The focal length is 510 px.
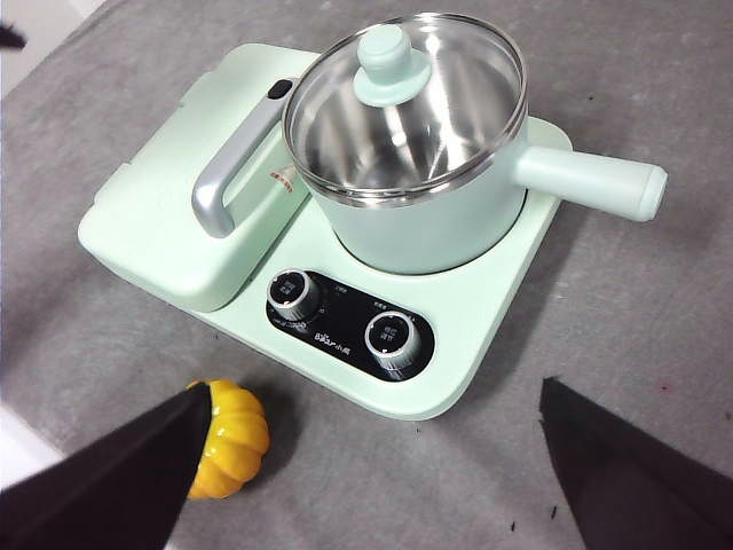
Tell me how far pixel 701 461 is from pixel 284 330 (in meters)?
0.277

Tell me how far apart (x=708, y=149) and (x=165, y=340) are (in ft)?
1.591

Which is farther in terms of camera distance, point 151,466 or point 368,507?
point 368,507

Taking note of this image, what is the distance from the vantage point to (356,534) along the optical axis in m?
0.342

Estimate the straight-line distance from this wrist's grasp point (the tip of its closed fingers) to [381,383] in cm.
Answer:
21.1

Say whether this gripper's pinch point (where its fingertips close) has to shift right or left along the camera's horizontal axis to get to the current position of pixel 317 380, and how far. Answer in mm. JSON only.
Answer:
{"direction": "left", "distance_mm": 41}

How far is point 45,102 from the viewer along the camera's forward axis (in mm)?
736

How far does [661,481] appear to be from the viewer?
7.8cm

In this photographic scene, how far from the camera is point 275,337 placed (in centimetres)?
37.0

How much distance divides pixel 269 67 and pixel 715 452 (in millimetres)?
455

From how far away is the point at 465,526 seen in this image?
1.073ft

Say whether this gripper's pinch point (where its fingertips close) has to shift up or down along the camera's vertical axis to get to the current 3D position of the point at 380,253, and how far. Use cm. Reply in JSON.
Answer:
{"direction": "up", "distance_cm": 4.3}

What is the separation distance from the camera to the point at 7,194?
2.127 feet

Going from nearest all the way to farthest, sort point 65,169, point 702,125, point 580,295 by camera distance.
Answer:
1. point 580,295
2. point 702,125
3. point 65,169

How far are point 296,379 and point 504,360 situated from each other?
0.534 feet

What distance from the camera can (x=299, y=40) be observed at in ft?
2.121

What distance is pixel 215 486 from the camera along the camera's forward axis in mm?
346

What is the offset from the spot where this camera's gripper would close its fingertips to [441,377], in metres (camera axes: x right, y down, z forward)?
(0.040, 0.036, 0.200)

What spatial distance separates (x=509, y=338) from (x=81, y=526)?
1.102 feet

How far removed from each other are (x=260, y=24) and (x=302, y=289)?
483mm

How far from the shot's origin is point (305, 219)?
421 millimetres

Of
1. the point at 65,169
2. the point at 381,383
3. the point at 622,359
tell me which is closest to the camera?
the point at 381,383

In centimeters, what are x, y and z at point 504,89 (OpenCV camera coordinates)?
(8.1, -11.6, 32.7)

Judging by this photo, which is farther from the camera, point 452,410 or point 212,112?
point 212,112

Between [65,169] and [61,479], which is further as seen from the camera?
[65,169]

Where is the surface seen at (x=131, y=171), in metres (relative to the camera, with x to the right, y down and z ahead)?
(-0.215, -0.090, 0.457)

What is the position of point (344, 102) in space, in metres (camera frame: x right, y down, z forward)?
(-0.022, -0.117, 0.354)
